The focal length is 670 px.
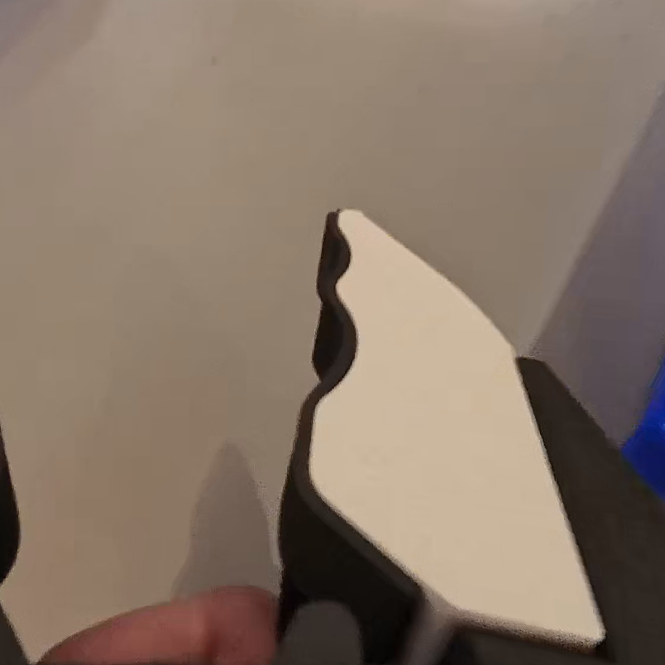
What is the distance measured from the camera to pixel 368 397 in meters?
0.09

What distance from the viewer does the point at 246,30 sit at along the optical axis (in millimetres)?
302

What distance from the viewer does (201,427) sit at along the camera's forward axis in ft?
0.67

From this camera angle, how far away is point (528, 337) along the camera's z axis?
0.23 meters

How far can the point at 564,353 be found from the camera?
225 mm

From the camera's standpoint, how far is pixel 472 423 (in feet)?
0.29

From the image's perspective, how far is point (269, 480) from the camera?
0.20 m
